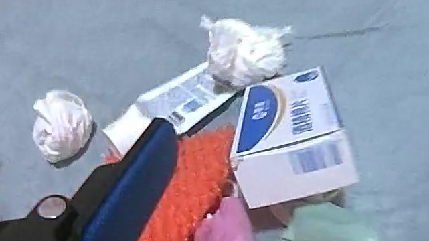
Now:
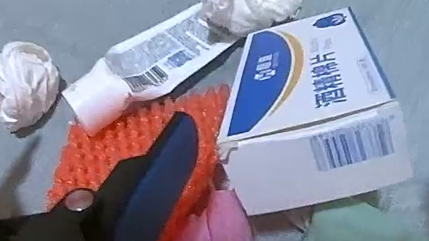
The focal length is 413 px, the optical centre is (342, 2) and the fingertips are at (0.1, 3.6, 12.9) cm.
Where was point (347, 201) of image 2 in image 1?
[316, 198]
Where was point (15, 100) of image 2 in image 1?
[59, 137]
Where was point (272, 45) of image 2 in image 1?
[264, 95]
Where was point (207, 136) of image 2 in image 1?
[219, 160]
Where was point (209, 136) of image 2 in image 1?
[220, 159]
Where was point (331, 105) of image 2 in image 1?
[303, 133]
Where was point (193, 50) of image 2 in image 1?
[203, 99]
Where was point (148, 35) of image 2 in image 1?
[166, 87]
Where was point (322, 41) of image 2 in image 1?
[300, 91]
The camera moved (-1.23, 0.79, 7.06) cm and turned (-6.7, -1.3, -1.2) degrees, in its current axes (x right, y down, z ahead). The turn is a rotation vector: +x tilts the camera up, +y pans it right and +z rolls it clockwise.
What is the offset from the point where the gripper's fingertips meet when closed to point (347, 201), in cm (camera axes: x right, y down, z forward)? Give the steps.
Same point in image 1: (316, 198)
Lens distortion: too large to triangulate
Estimated depth ≈ 13.6 cm
Right of the camera ≈ 0.2 cm
Down from the camera ≈ 7.1 cm
From the fingertips = (right, down, depth) - fingertips = (0.2, 7.1, 13.6) - (0.1, 3.6, 12.9) = (0.1, 3.5, 0.7) cm
If I closed now, would that point be between the fingertips? no
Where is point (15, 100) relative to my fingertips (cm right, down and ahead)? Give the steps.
Same point in image 1: (59, 137)
Lens distortion: too large to triangulate
Estimated depth ≈ 17.5 cm
Right of the camera ≈ -18.6 cm
Down from the camera ≈ 5.6 cm
From the fingertips = (right, down, depth) - fingertips = (-18.6, 5.6, 17.5) - (0.1, 3.6, 12.9) = (-18.7, 2.0, 4.6) cm
If I closed now, would that point be between the fingertips? no
